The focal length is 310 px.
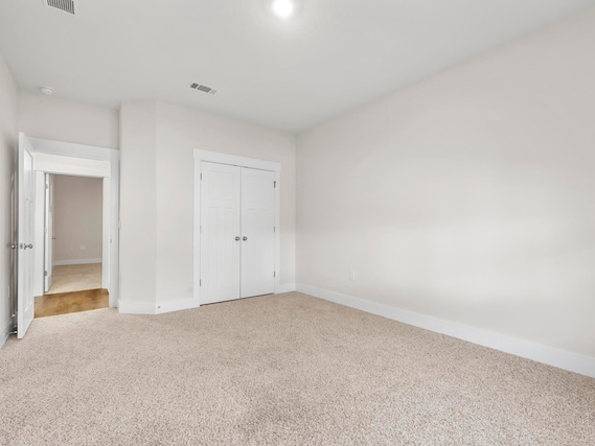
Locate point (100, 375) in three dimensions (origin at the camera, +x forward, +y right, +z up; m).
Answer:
(2.25, -1.39, -1.08)

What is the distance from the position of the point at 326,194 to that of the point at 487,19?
107 inches

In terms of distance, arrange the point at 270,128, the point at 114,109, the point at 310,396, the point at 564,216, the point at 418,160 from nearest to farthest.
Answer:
the point at 310,396 → the point at 564,216 → the point at 418,160 → the point at 114,109 → the point at 270,128

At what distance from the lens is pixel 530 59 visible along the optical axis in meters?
2.46

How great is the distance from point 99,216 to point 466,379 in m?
9.95

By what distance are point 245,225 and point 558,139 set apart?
3.71m

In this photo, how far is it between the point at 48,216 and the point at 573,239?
686 centimetres

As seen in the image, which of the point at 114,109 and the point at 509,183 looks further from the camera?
the point at 114,109

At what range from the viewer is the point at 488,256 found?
274 cm

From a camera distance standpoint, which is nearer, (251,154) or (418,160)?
(418,160)

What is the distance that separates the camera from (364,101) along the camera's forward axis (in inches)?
153

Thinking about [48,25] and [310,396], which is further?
[48,25]

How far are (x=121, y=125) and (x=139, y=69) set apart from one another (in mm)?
1030

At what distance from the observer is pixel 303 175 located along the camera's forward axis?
5011 mm

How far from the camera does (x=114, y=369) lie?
2.34 metres

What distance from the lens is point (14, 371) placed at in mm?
2321

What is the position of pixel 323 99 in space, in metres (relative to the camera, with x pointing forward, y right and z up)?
(3.83, 0.33, 1.53)

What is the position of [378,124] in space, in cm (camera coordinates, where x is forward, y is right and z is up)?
(378, 99, 121)

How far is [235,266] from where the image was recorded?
4.57 meters

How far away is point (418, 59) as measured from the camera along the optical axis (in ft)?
9.41

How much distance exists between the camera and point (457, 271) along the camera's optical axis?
117 inches

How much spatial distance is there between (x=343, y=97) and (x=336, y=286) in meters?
2.51

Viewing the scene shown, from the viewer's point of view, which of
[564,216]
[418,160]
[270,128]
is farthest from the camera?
[270,128]
